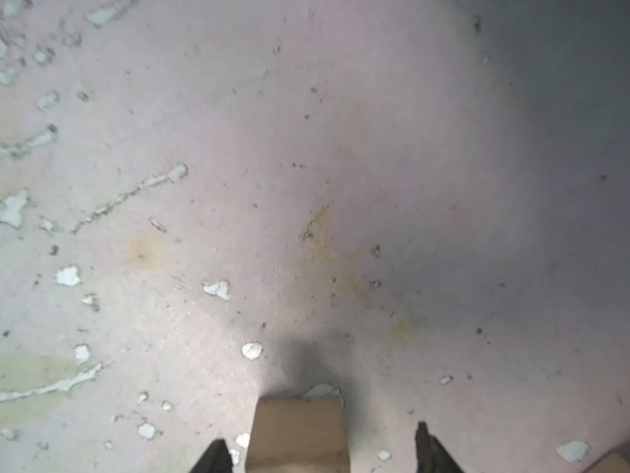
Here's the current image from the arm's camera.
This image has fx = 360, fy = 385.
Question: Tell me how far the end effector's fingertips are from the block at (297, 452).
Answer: Approximately 0.9 cm.

